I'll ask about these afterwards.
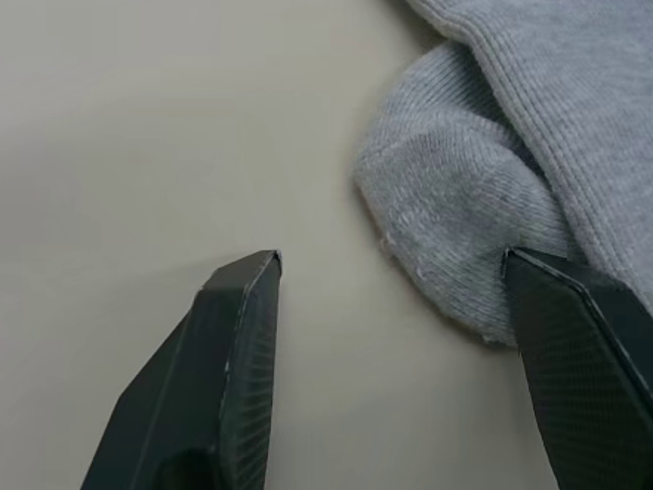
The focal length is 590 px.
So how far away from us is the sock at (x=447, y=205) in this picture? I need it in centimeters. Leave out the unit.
9.7
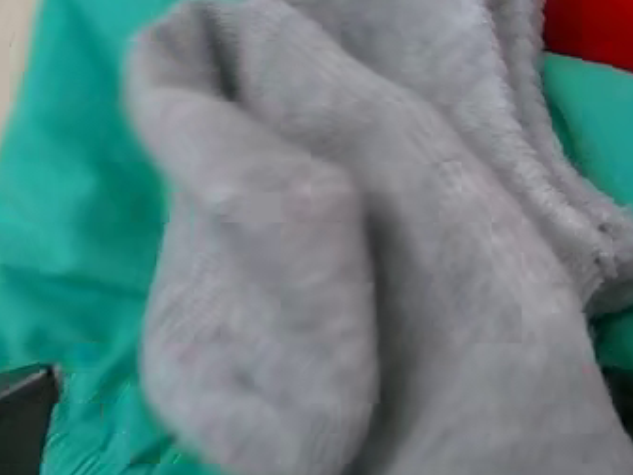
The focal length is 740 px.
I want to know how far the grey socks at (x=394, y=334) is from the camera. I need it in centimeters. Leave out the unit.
8.2
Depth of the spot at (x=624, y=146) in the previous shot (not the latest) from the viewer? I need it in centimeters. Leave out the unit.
9.6
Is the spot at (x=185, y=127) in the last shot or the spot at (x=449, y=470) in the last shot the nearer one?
spot at (x=449, y=470) in the last shot
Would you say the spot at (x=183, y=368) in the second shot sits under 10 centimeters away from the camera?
Yep
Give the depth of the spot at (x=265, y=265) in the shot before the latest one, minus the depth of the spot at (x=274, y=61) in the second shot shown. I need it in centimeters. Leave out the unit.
-2.1
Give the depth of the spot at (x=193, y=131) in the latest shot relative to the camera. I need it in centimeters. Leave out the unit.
9.2
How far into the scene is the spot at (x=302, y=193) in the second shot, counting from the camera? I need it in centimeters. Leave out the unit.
8.3
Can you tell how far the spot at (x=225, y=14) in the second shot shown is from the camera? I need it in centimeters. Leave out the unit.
10.8
